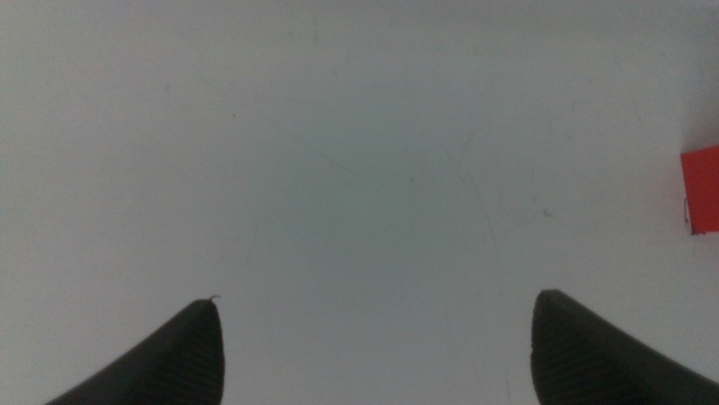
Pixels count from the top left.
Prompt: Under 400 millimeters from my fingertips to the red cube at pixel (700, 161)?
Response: yes

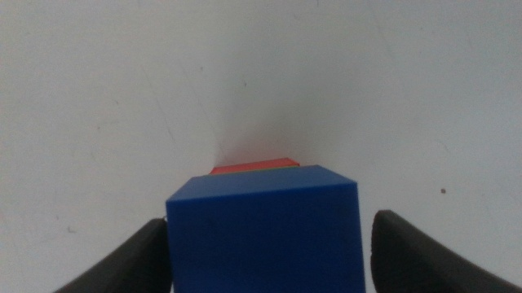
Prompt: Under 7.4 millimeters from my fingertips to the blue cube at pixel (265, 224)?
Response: no

